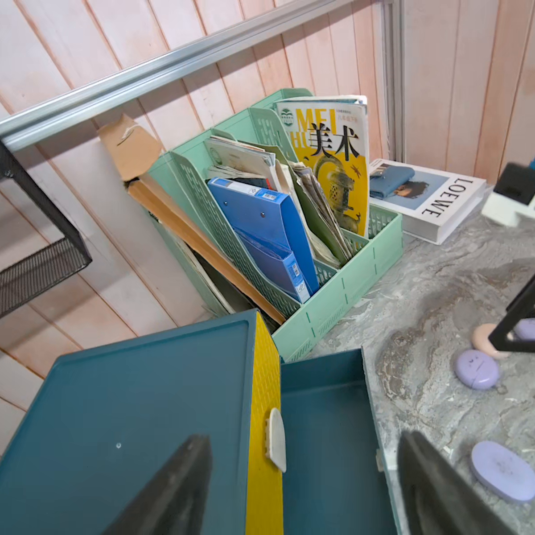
Q: Relative to my fingertips, how far to the side is the lilac case at (508, 476) (inches)?
A: Taken left-right from the claw, the lilac case at (508, 476) is located 8.2 inches right.
Q: So how far away from us is the lilac case at (508, 476) in this picture (inches)?
A: The camera depth at the lilac case at (508, 476) is 11.9 inches.
Q: Find the depth of the perforated mint plastic file rack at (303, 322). Answer in inches.
A: The perforated mint plastic file rack has a depth from the camera of 17.6 inches.
Q: In its own camera frame, must the tool tip rise or drop to point straight at the lilac case at (508, 476)?
A: Pointing the TCP at the lilac case at (508, 476) means moving it in the image down.
